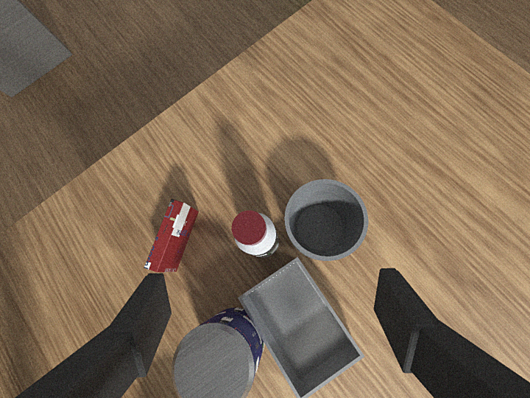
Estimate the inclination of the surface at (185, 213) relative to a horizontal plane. 90°.
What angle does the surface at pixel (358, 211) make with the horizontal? 87°.
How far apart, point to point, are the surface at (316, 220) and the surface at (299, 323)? 13.0 cm.
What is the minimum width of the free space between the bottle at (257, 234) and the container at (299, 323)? 2.1 cm.
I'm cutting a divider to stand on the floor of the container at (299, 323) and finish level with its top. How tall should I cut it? 4.7 cm.
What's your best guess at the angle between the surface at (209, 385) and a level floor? 0°.
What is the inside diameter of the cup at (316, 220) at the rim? 7.9 cm.
